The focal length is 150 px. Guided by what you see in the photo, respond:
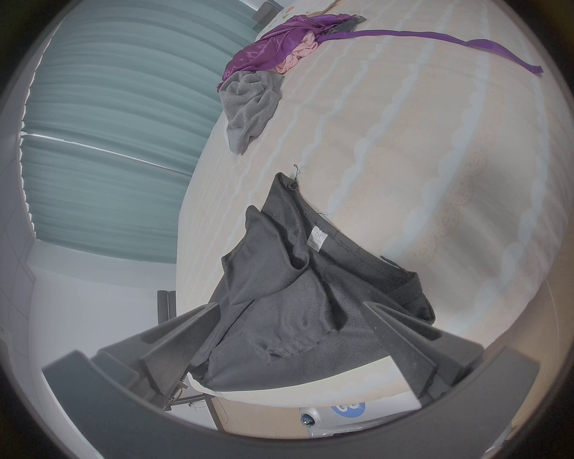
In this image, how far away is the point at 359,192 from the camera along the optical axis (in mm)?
134

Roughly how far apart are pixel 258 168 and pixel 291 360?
0.30 meters

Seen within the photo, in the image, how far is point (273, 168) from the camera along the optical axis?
0.793 ft

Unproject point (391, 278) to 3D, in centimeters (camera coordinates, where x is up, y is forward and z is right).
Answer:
(-3.5, 9.8, 7.6)

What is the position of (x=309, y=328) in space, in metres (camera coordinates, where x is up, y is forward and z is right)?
(-0.090, 0.127, 0.021)

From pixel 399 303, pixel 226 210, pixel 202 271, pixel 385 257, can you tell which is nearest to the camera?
pixel 399 303

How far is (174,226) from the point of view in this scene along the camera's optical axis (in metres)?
1.77

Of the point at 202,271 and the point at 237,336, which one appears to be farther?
the point at 202,271

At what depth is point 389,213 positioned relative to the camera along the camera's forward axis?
0.11 metres

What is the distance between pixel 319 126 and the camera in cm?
18.2

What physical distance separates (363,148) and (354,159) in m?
0.01

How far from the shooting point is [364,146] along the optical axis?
0.440 ft

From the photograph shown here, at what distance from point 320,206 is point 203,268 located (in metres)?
0.42

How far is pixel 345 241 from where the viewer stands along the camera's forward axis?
0.14 m

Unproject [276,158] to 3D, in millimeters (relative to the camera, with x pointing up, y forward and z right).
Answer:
(118, 242, -16)

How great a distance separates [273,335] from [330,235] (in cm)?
13.2

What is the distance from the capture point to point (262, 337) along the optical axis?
17.3 cm

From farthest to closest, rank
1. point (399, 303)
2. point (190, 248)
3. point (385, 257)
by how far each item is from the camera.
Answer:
point (190, 248) → point (385, 257) → point (399, 303)

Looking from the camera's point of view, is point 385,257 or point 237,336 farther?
point 237,336

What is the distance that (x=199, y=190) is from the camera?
691 millimetres

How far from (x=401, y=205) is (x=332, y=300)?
0.319ft

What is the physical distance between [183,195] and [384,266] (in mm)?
1963

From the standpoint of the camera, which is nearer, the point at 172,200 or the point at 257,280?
the point at 257,280
